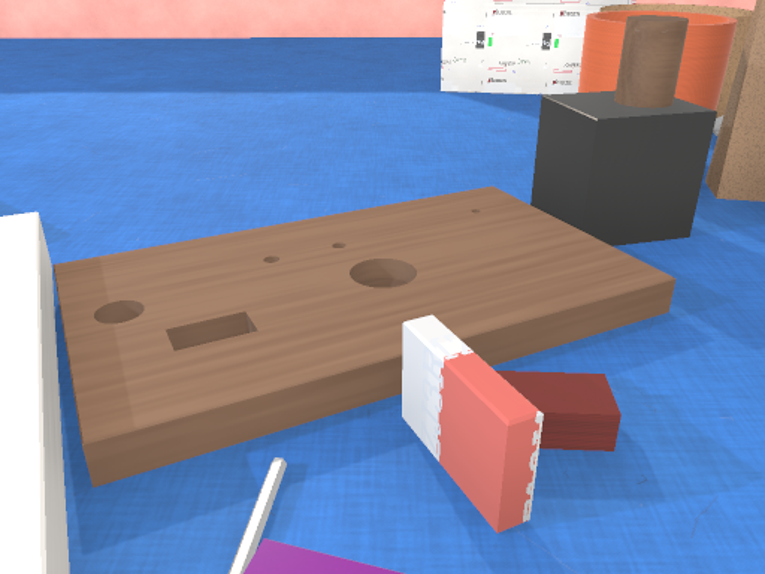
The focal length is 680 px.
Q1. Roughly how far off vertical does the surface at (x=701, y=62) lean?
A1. Roughly 1 degree

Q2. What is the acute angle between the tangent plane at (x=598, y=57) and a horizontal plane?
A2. Roughly 89 degrees

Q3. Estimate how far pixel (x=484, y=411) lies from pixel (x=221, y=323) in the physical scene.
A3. Roughly 11.3 centimeters

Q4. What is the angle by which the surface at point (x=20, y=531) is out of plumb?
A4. Roughly 90 degrees

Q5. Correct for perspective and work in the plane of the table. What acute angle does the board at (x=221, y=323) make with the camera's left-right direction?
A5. Roughly 27 degrees

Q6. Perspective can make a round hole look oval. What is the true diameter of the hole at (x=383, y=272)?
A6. Roughly 2.7 centimeters

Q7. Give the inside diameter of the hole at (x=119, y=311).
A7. Roughly 1.7 centimeters

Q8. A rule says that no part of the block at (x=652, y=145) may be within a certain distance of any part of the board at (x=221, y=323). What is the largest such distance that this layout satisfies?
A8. Roughly 0.9 centimeters

